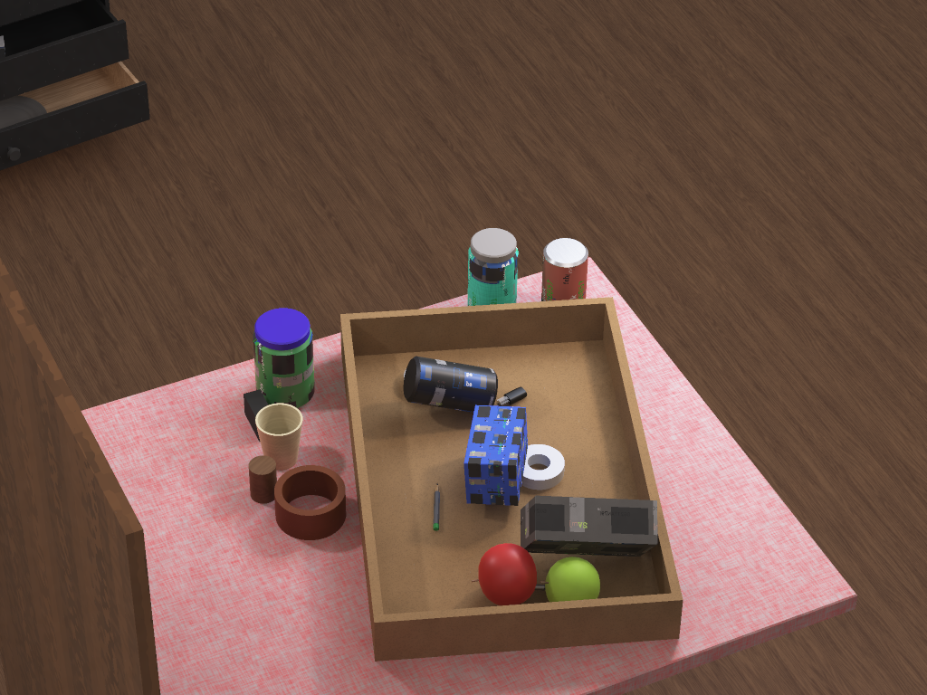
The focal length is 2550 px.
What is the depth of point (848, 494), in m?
4.68
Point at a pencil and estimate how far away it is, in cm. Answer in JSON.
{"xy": [436, 509], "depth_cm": 350.4}
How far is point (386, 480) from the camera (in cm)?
355.4
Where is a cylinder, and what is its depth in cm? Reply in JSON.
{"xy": [262, 479], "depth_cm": 349.1}
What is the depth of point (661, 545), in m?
3.37
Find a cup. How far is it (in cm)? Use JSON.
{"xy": [280, 433], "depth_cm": 358.8}
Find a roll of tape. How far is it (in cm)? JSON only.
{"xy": [313, 518], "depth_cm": 344.5}
